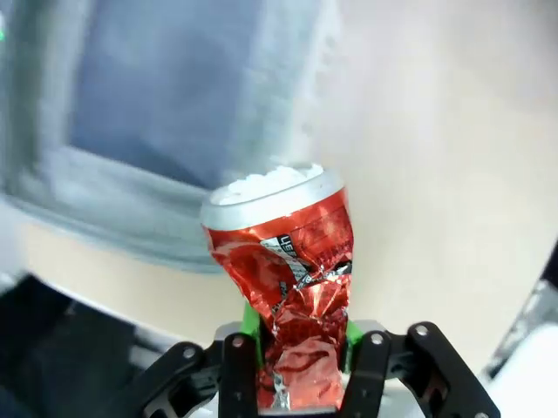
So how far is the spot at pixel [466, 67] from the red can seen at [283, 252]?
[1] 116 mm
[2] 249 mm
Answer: 2
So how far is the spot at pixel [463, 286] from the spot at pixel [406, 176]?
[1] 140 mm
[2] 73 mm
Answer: 1
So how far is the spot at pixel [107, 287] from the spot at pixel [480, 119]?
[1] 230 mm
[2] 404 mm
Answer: 2
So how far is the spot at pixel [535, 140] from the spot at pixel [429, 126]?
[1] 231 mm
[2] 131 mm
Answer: 2
